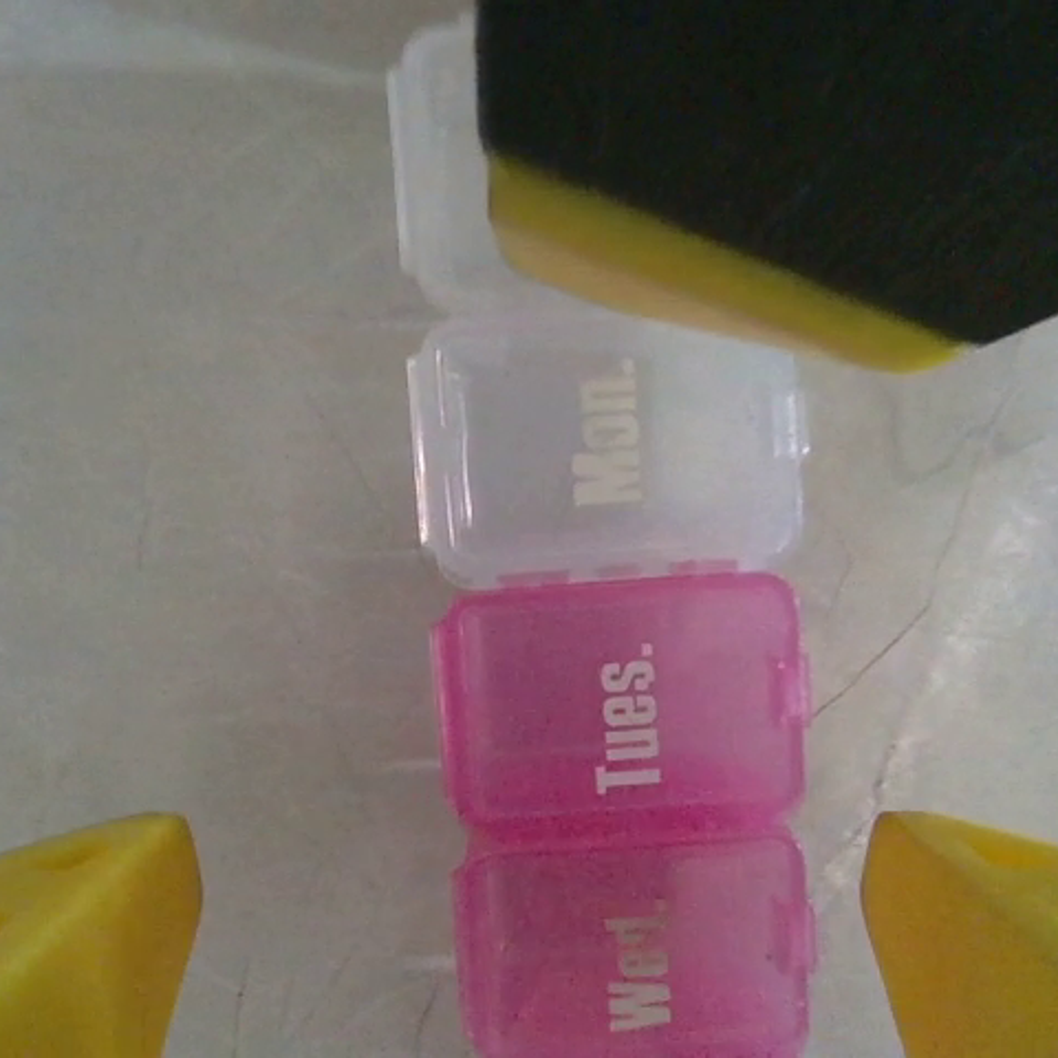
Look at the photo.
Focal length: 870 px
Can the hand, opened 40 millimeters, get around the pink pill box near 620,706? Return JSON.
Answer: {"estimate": true}
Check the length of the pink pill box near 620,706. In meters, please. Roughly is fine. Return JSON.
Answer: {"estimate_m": 0.04}
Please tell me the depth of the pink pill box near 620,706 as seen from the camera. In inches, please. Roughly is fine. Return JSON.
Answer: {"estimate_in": 4}
